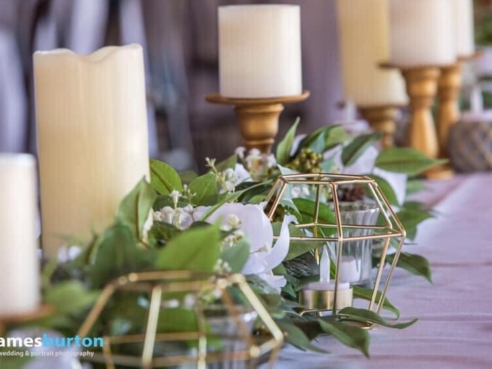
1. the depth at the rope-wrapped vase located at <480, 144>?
About 1.894 meters from the camera.
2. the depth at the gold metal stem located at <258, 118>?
About 1.341 meters from the camera.
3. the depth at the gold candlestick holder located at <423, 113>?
About 1.837 meters from the camera.
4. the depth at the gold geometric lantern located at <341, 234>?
About 1.044 meters from the camera.
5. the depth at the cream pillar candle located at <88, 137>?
About 1.017 meters from the camera.
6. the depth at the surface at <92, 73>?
About 1.002 meters from the camera.
